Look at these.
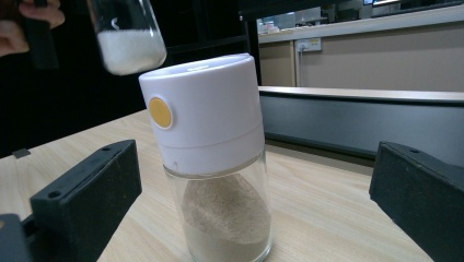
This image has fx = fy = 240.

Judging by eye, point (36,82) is 104.3 cm from the camera.
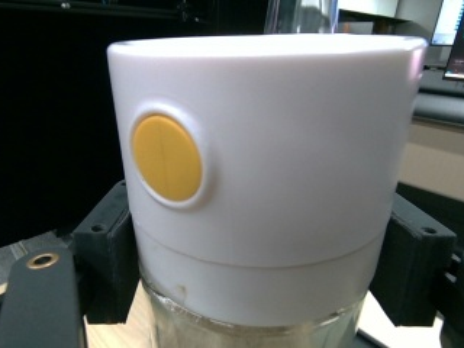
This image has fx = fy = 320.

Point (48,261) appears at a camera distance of 6.7 cm.
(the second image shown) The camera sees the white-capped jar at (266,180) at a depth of 5.4 cm.
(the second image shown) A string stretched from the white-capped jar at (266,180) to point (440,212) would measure 167.8 cm.
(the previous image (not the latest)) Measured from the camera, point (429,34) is 120.7 cm away.
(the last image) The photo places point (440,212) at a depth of 144.6 cm.
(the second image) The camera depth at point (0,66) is 99.6 cm.
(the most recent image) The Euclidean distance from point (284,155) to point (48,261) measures 5.5 cm.
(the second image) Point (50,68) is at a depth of 111.0 cm.
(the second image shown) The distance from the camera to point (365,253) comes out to 7.1 cm.
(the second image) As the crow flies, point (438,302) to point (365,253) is 2.4 cm.
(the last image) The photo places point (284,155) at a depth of 5.2 cm.
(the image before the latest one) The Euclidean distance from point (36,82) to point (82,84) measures 18.3 cm.
